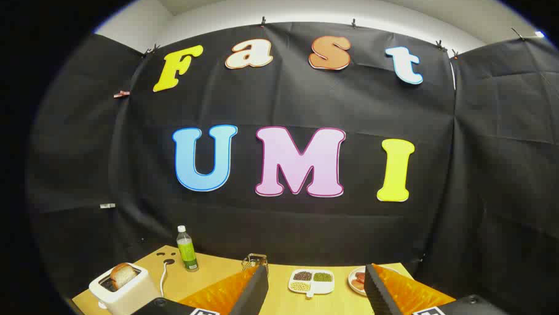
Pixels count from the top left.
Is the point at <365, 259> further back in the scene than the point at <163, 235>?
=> No.
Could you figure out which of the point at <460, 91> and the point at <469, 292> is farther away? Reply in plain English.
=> That would be the point at <460, 91>.
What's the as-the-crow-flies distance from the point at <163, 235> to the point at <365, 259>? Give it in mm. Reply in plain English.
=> Around 1032 millimeters, point to point.
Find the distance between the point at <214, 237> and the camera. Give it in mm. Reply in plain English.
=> Its depth is about 824 millimeters.
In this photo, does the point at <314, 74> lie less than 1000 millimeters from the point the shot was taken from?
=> Yes.
